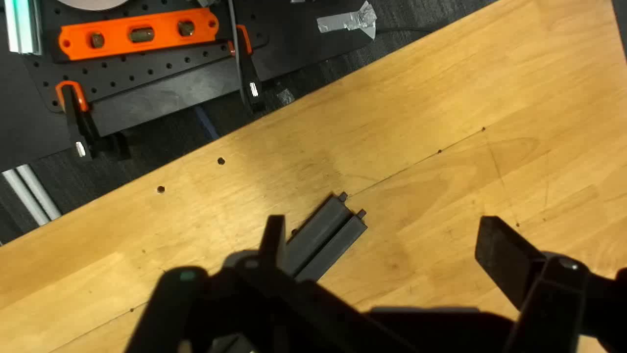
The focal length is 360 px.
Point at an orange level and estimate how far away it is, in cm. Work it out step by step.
Position in the image: (115, 37)
Edges: (58, 45), (219, 23)
Size in the image = √((219 − 58)² + (45 − 23)²) = 162 px
Physical size ≈ 20.0 cm
Distance = focal length × physical size ÷ size in the image = 360 × 20.0 ÷ 162 = 44.4 cm
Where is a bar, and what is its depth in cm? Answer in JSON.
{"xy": [319, 238], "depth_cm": 47.5}
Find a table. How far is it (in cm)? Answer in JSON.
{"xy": [392, 98], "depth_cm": 45.9}
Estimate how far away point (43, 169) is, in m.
1.239
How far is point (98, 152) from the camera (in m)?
0.487
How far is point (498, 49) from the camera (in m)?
0.468
